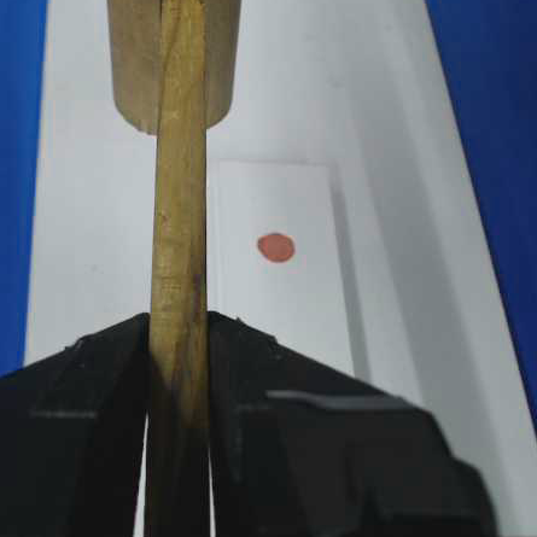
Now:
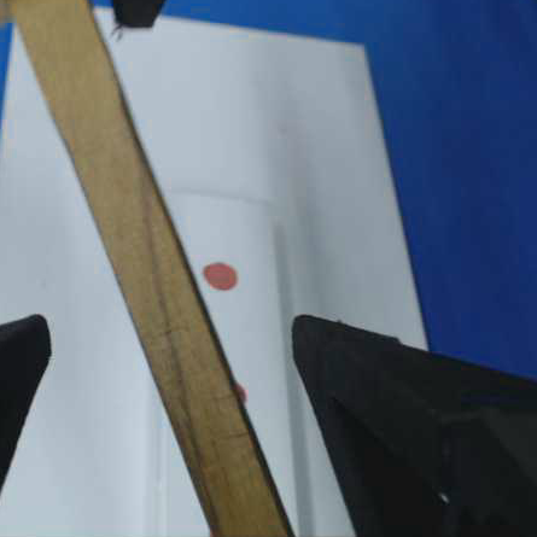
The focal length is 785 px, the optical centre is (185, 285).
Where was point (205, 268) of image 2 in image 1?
[260, 240]
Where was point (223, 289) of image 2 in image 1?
[280, 260]
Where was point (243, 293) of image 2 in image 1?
[299, 265]
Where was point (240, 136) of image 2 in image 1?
[291, 96]
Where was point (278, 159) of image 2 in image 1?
[333, 117]
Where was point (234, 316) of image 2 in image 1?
[293, 290]
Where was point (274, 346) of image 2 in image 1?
[338, 319]
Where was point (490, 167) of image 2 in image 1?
out of view
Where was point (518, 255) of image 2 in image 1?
out of view
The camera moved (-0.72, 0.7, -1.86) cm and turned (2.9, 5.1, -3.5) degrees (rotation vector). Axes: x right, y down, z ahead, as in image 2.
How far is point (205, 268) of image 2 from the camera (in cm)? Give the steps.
Same point in image 1: (260, 240)
Lens distortion: small
Without the rotation = (260, 240) rotated by (-2.9, -5.1, 3.5) degrees = (191, 282)
Disparity in x = 191 - 205 = -14 px
Pixels from centre = 191 - 185 = 6 px
Depth = (focal length × move right - pixels from centre × move ahead) / disparity = (785 × (-0.72) - 6 × (-1.86)) / (-14) = (-565.2 - (-11.16)) / (-14) = -554.04 / (-14) = 39.6 cm
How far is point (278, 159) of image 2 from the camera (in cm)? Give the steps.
Same point in image 1: (333, 117)
Lens distortion: small
Without the rotation = (333, 117) rotated by (-2.9, -5.1, 3.5) degrees = (269, 167)
Disparity in x = 269 - 278 = -9 px, too small to triangulate
Estimated depth ≈ 45.9 cm
